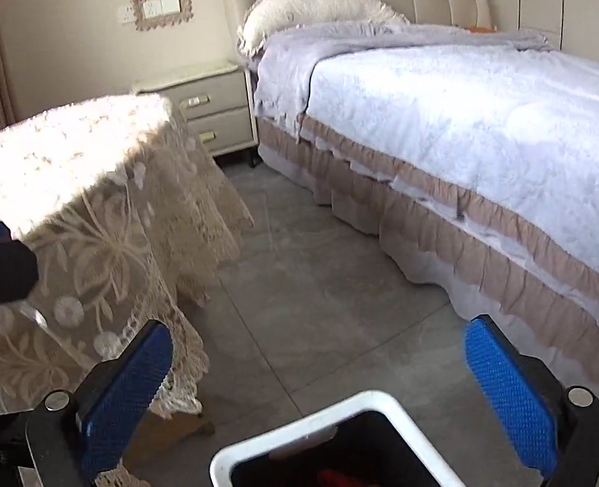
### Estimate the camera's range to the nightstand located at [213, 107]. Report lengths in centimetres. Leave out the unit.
134.7

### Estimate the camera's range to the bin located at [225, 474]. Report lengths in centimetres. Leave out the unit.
29.8

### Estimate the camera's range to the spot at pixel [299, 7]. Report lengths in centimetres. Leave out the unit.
130.4

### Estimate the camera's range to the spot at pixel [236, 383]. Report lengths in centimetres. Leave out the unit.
70.9

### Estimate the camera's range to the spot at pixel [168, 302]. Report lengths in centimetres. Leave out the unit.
30.5

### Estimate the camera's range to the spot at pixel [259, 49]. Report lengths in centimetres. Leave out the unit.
127.6

